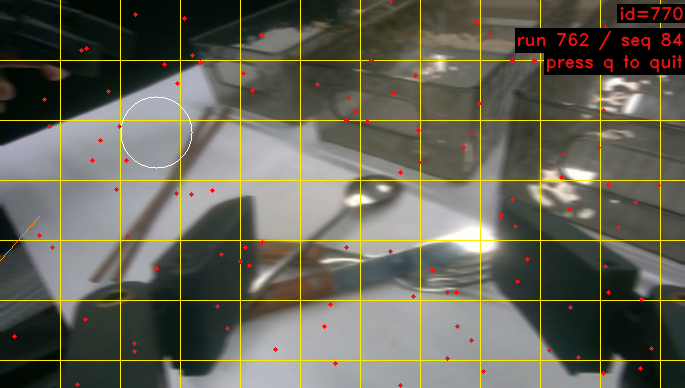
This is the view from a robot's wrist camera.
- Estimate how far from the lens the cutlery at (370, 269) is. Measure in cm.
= 20.3
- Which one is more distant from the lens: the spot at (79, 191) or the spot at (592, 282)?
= spot at (79, 191)
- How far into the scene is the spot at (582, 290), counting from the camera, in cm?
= 6.8
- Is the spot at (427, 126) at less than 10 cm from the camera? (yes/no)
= No.
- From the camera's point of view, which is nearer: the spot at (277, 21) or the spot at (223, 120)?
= spot at (223, 120)
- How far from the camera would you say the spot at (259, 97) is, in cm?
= 37.4
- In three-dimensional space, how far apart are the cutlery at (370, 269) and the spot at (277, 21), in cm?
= 40.8
